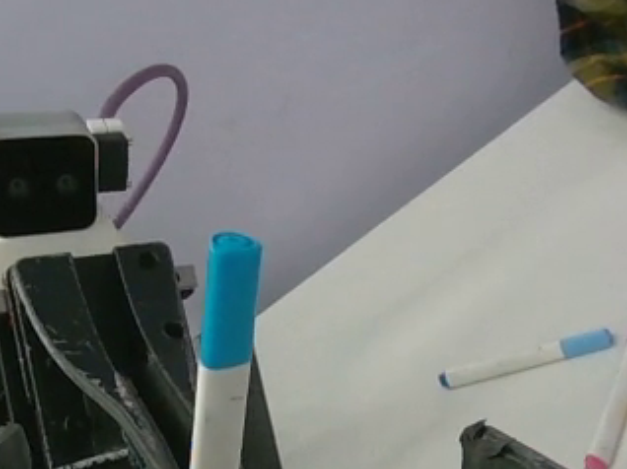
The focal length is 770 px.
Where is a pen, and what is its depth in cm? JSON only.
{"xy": [233, 278], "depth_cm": 16.7}
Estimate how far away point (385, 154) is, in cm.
80.7
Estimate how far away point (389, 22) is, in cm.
74.0
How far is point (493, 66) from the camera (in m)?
0.77
